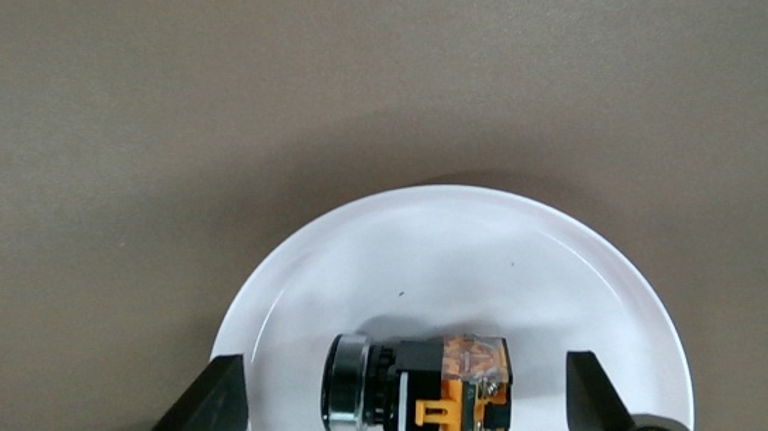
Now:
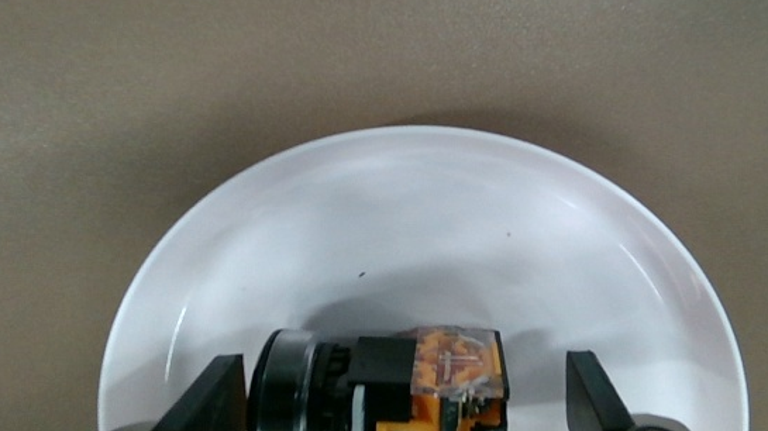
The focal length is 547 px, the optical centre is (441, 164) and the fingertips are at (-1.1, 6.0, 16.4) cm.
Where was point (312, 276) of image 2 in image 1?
[364, 295]
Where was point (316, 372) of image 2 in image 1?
[370, 365]
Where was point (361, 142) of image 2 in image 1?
[403, 196]
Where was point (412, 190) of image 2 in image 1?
[439, 231]
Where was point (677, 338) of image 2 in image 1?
[637, 339]
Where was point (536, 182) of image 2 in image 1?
[532, 225]
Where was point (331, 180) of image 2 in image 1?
[378, 223]
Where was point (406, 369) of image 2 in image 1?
[437, 362]
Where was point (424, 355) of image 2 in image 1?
[450, 354]
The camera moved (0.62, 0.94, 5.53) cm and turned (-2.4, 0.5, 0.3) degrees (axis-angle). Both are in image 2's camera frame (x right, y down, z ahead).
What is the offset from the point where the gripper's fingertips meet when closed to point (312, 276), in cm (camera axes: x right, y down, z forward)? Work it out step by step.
In image 1: (364, 295)
Lens distortion: small
With the camera's turn undone = (364, 295) rotated by (2.4, -0.5, -0.3) degrees = (360, 272)
Parallax in x = 360 - 312 = 48 px
Pixels from centre = 360 - 441 = -81 px
Depth = (focal length * move right - pixels from centre * move ahead) / parallax = (547 * 0.62 - (-81) * 5.53) / 48 = (339.14 - (-447.93)) / 48 = 787.07 / 48 = 16.4 cm
Right of the camera = (x - centre x) * depth / focal length = (312 - 441) * 16.4 / 547 = -3.9 cm
Down from the camera = (y - centre y) * depth / focal length = (276 - 164) * 16.4 / 547 = 3.4 cm
Offset = (right, down, depth) - fingertips = (-3.9, 3.4, 16.4) - (-1.1, 6.0, 16.4) = (-2.8, -2.6, 0.0) cm
Would the fingertips close on that exact spot? no
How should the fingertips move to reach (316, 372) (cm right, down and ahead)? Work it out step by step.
In image 1: (370, 365)
Lens distortion: small
With the camera's turn undone = (370, 365) rotated by (2.4, -0.5, -0.3) degrees = (367, 340)
Parallax in x = 367 - 316 = 51 px
Pixels from centre = 367 - 441 = -74 px
Depth = (focal length * move right - pixels from centre * move ahead) / parallax = (547 * 0.62 - (-74) * 5.53) / 51 = (339.14 - (-409.22)) / 51 = 748.36 / 51 = 14.7 cm
Right of the camera = (x - centre x) * depth / focal length = (316 - 441) * 14.7 / 547 = -3.4 cm
Down from the camera = (y - centre y) * depth / focal length = (372 - 164) * 14.7 / 547 = 5.6 cm
Offset = (right, down, depth) - fingertips = (-3.4, 5.6, 14.7) - (-1.1, 6.0, 16.4) = (-2.3, -0.4, -1.7) cm
Would the fingertips close on that exact spot? maybe
